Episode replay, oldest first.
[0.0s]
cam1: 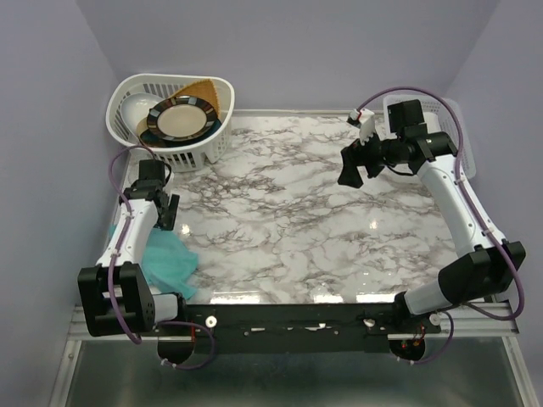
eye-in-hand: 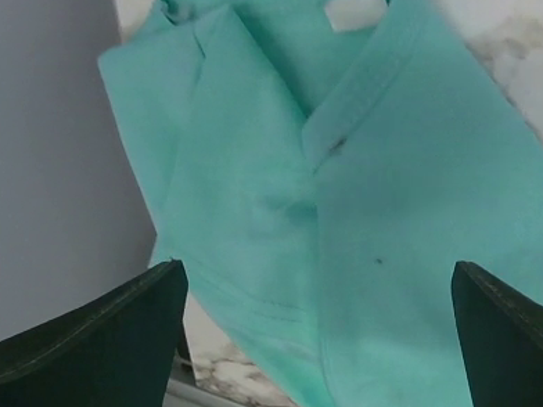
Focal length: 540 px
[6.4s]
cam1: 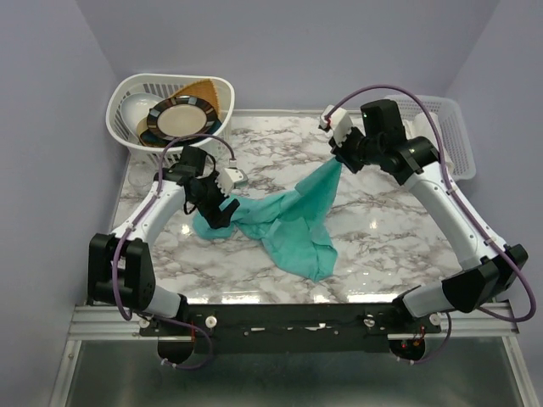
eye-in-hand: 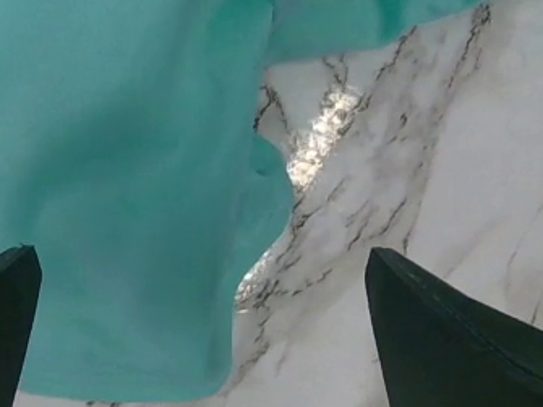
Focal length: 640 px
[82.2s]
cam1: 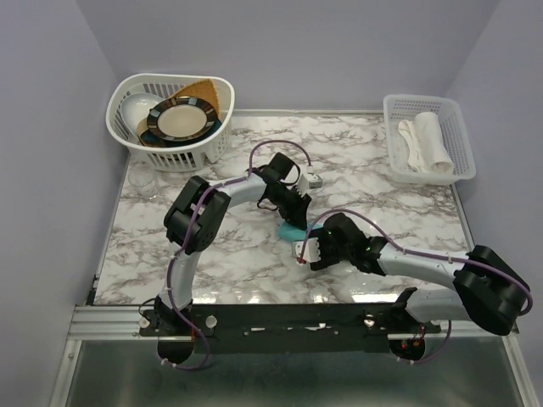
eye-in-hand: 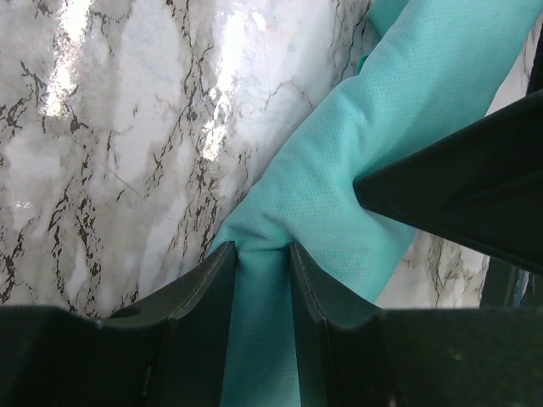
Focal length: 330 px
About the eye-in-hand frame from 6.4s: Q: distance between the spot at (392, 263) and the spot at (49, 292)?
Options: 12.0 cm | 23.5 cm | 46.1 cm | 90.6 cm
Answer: 12.0 cm
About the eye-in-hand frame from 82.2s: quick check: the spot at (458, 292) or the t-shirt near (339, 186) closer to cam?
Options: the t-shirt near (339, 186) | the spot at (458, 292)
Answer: the t-shirt near (339, 186)
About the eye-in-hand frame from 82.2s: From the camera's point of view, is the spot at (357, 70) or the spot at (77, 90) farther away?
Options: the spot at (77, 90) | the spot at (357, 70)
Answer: the spot at (357, 70)
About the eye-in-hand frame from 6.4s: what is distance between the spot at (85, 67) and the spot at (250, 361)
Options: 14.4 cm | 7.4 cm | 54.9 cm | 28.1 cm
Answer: 14.4 cm
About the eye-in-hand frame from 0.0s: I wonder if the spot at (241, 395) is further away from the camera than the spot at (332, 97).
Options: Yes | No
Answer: Yes
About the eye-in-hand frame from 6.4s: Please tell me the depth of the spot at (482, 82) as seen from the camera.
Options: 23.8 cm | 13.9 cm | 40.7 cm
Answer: 23.8 cm
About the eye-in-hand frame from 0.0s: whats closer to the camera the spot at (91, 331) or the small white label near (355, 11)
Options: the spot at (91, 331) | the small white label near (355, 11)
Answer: the spot at (91, 331)
